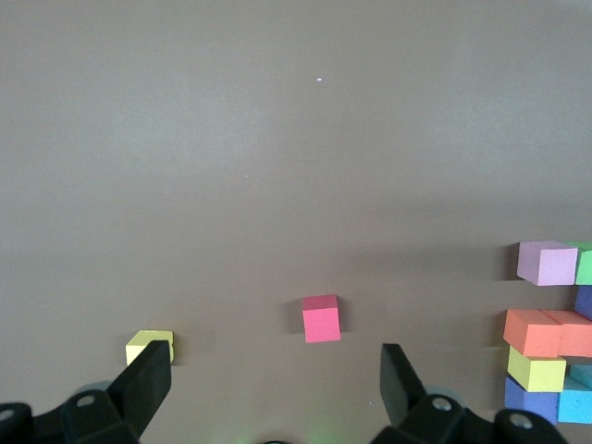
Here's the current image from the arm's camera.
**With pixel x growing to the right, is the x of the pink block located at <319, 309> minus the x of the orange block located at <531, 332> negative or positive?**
Negative

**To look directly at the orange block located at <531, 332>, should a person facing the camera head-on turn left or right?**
Left

